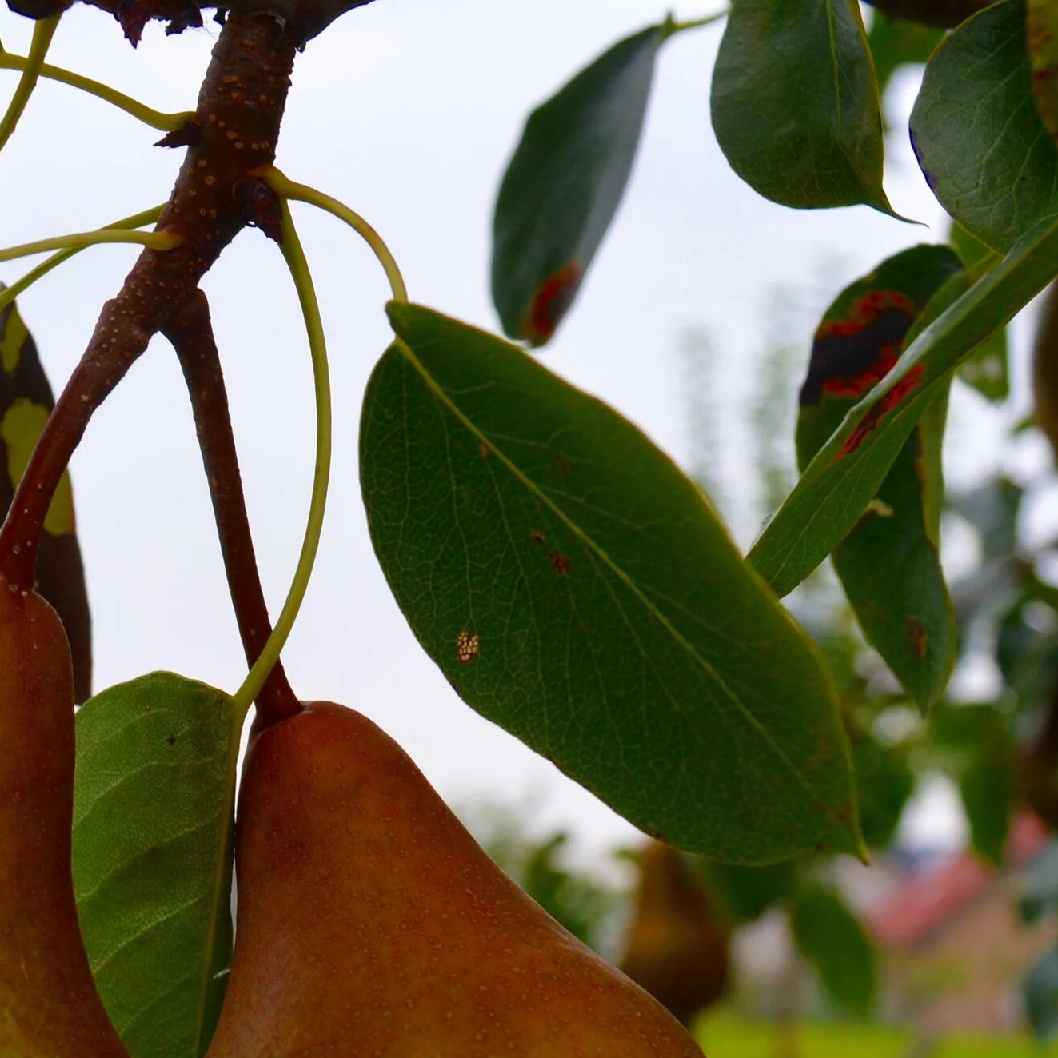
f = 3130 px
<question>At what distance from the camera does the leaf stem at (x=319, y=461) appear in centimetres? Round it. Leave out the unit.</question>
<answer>42</answer>
